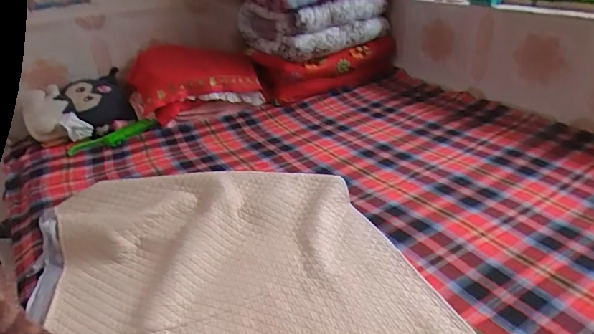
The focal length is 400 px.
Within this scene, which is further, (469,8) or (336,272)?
(469,8)

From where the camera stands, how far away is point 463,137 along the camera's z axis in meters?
1.47

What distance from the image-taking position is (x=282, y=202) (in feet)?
3.78

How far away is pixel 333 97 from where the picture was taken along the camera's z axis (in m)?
1.83

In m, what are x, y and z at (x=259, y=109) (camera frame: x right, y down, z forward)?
(-0.166, -0.255, 1.763)

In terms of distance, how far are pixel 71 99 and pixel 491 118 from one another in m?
1.67

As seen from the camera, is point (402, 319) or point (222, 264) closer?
point (402, 319)

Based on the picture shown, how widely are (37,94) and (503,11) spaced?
195.1 cm

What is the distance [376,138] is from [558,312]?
2.774 feet

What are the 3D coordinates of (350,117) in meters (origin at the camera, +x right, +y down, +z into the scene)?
(0.228, -0.209, 1.703)

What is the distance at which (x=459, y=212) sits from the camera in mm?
1113

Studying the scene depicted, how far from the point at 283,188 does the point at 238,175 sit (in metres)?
0.15

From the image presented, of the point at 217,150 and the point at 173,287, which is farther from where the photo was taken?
the point at 217,150

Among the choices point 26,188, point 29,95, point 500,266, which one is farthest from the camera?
point 29,95

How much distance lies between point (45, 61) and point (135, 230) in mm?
1005

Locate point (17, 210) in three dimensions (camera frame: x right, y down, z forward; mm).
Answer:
(-884, 137, 1265)

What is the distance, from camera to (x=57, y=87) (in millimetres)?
1619

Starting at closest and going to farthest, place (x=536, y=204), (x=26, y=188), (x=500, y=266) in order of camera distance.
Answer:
(x=500, y=266), (x=536, y=204), (x=26, y=188)

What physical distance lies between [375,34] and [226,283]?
1.53 meters

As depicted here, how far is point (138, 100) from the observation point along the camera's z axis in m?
1.67

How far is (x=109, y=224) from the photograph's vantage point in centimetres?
101.2

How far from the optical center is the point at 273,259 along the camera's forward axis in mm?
986

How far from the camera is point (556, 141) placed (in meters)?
1.36
